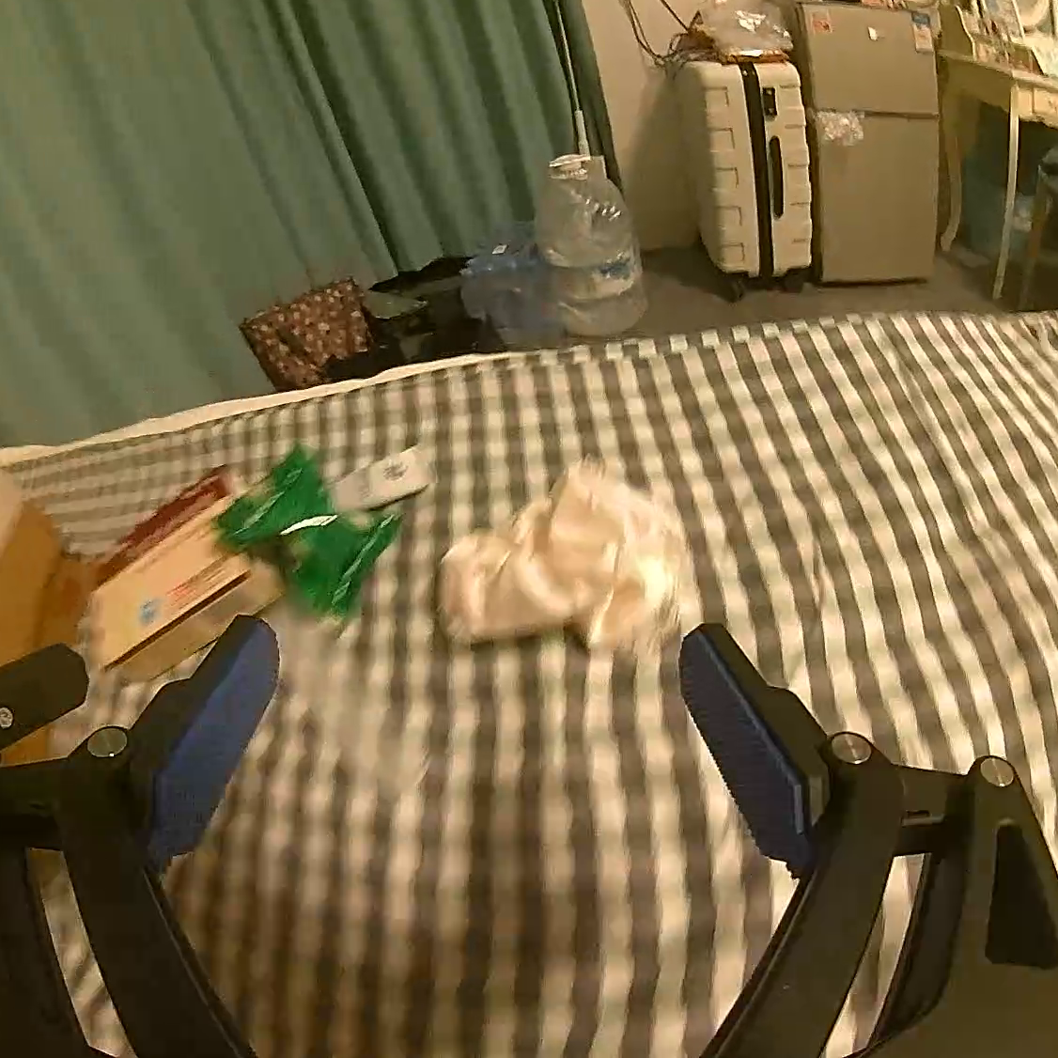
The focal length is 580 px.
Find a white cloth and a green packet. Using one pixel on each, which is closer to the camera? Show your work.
White cloth: at (593, 559), depth ~ 19.7 cm
Green packet: at (327, 551), depth ~ 25.5 cm
Depths: 19.7 < 25.5
Closer: white cloth
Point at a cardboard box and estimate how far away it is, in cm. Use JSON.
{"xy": [170, 589], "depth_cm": 24.9}
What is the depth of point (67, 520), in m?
0.370
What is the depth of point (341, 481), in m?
0.306
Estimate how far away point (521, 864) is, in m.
0.162
